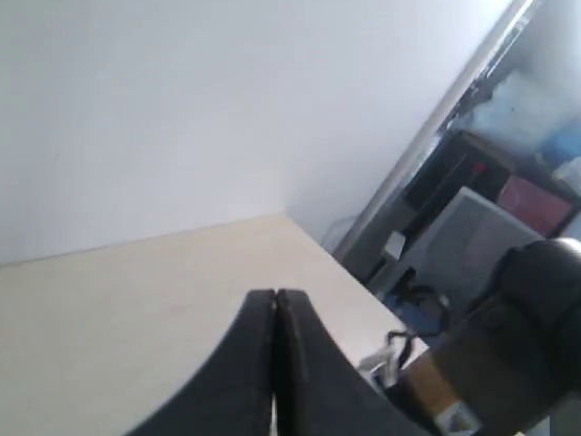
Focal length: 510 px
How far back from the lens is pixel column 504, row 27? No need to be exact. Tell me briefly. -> The distance from the camera to pixel column 504, row 27 is 1.46 metres.
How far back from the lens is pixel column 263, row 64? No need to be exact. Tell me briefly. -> The distance from the camera to pixel column 263, row 64 is 0.77 metres.
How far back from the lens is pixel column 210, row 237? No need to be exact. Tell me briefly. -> The distance from the camera to pixel column 210, row 237 is 0.96 metres.
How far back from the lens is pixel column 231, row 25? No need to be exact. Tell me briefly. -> The distance from the camera to pixel column 231, row 25 is 0.66 metres.
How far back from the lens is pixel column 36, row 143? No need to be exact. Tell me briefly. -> The distance from the camera to pixel column 36, row 143 is 0.55 metres.
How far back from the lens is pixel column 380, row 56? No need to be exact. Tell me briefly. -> The distance from the camera to pixel column 380, row 56 is 1.04 metres.
